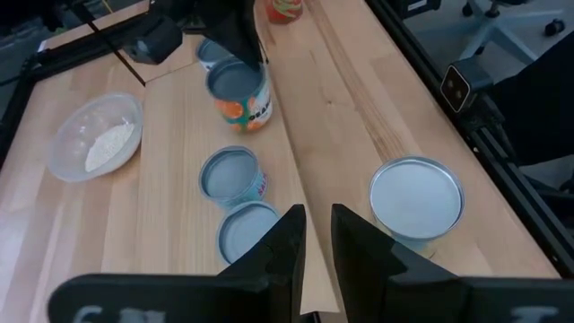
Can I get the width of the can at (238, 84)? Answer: 6.1 centimetres
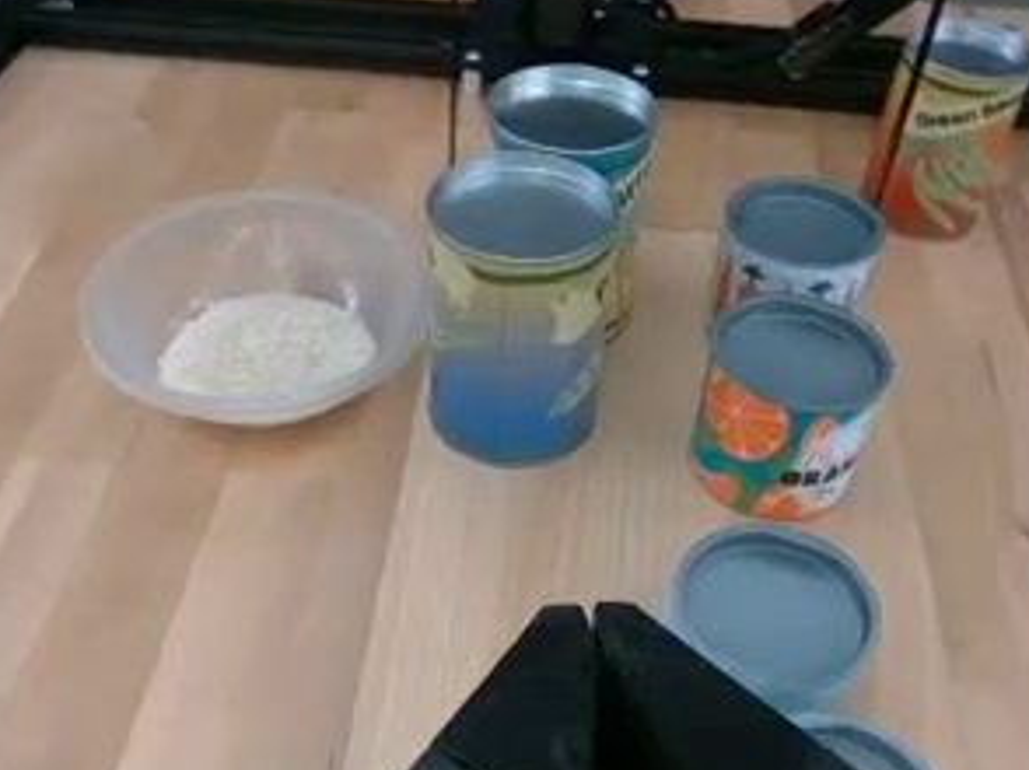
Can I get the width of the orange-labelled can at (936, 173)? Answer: 6.9 centimetres
